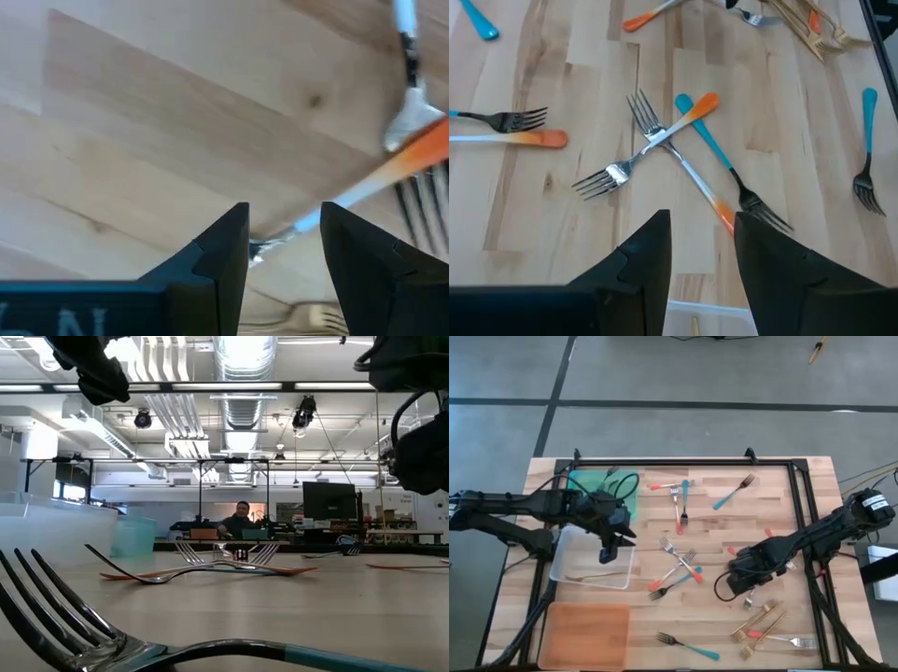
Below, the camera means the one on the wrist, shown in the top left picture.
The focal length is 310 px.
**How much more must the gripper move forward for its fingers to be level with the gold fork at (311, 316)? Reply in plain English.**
The along-axis distance from the fingertips to the gold fork at (311, 316) works out to 3.2 centimetres.

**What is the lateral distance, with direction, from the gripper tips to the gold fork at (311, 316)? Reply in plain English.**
Lining my fingers up with the gold fork at (311, 316) takes a sideways move of 1.6 centimetres to the right.

